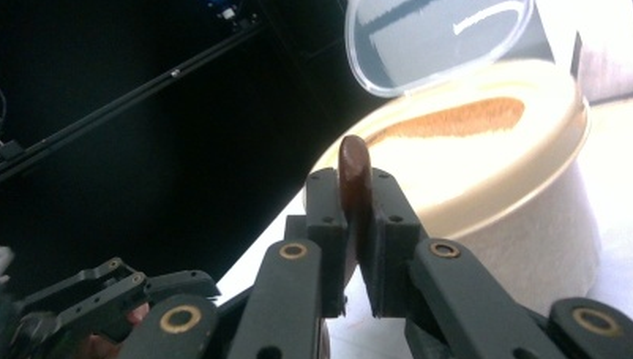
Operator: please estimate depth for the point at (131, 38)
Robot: 112 cm.
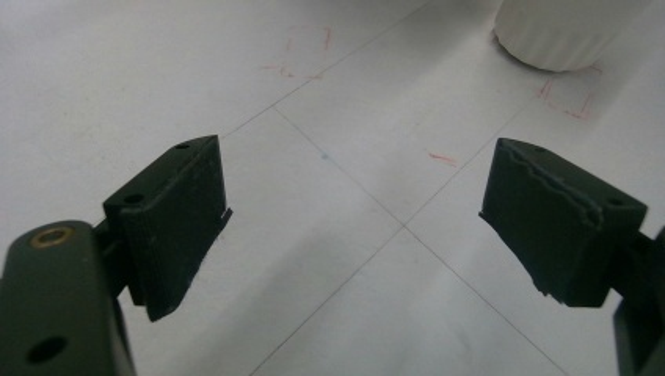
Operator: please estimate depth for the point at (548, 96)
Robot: 19 cm.
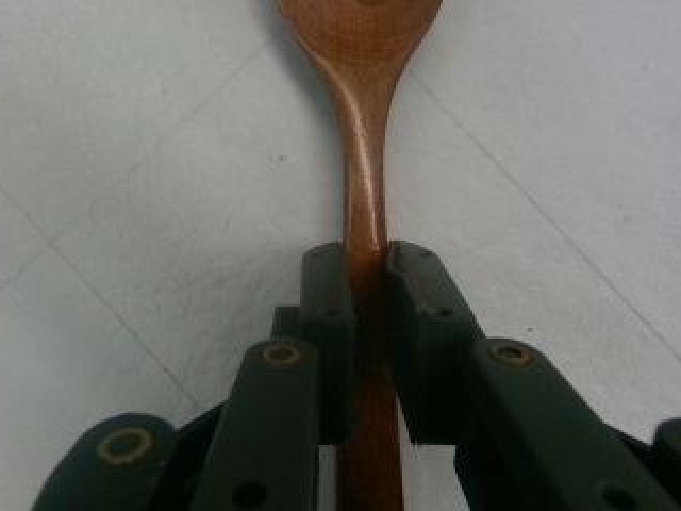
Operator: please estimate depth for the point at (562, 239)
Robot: 12 cm.
